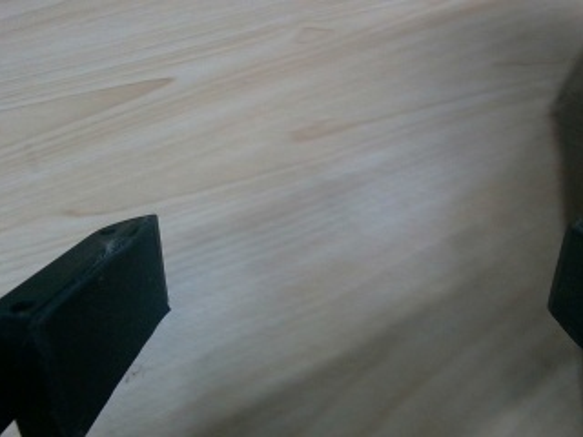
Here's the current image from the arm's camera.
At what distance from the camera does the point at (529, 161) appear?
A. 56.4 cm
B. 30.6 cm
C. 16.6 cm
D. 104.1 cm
C.
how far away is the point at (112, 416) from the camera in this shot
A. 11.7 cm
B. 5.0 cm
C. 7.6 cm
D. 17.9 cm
A.
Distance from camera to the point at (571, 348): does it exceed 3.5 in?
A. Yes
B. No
A.
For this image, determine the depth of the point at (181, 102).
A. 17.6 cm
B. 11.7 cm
A.
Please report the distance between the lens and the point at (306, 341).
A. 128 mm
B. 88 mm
A.
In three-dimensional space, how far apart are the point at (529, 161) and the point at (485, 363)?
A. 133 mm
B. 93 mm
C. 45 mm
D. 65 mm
B.
